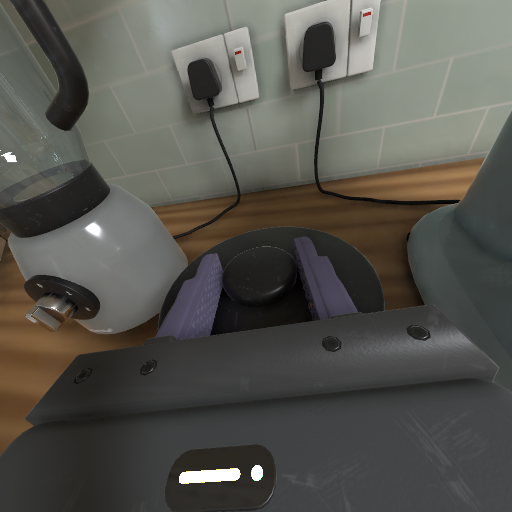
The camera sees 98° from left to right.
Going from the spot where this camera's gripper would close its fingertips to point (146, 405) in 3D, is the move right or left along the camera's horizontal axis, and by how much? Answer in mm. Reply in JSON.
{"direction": "left", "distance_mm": 27}

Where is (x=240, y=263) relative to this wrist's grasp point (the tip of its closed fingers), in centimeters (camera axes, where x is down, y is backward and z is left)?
(0.4, 0.3, 1.2)

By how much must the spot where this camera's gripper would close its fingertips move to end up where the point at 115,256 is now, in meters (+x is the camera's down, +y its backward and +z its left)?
(-0.001, -0.082, 0.150)

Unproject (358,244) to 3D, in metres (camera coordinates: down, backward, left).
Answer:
(-0.017, -0.317, -0.147)

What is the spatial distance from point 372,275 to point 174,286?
138 millimetres

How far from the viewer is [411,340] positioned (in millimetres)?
52

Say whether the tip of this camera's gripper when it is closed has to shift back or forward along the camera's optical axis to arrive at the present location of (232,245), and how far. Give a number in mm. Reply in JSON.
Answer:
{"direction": "forward", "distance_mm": 42}

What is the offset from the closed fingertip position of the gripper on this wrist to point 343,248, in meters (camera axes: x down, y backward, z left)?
(-0.007, -0.007, -0.062)

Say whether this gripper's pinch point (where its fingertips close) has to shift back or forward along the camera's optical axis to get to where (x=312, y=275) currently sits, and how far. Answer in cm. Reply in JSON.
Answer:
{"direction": "back", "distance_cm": 4.8}

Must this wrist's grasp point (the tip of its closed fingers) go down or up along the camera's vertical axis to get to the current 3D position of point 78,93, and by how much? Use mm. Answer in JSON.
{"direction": "up", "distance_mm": 121}

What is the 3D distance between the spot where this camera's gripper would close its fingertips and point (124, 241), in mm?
170

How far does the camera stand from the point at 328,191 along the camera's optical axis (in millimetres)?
418

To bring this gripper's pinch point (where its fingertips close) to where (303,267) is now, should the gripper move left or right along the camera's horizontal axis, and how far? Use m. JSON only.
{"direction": "right", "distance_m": 0.023}

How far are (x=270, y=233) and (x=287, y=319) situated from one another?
9.3cm

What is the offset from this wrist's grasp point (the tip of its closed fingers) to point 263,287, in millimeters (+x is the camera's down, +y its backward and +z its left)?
(17, 25, -3)

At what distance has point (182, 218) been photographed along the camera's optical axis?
18.84 inches

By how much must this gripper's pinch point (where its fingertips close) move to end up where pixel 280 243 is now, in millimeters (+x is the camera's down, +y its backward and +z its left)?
(-12, -27, -19)

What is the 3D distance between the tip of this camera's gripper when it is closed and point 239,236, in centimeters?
5.8

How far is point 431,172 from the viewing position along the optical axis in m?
0.401

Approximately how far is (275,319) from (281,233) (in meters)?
0.089
